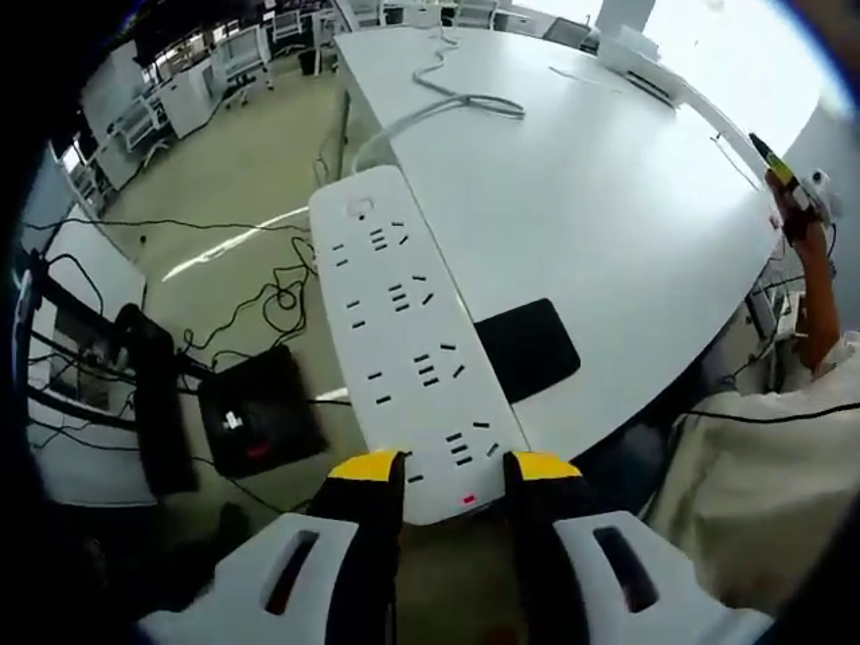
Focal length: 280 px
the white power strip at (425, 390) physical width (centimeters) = 7.1
